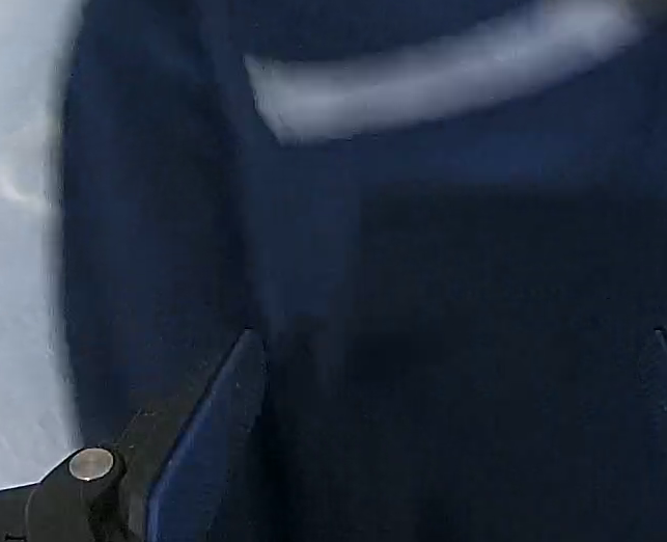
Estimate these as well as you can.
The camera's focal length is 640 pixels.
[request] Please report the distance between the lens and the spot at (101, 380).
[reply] 19.9 centimetres
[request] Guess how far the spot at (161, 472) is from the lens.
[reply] 8.5 centimetres
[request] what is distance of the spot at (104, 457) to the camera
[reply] 8.7 centimetres
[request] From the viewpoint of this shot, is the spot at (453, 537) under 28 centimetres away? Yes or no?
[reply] Yes
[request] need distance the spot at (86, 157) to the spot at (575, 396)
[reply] 19.1 centimetres
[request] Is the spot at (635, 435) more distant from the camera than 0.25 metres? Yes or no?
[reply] No
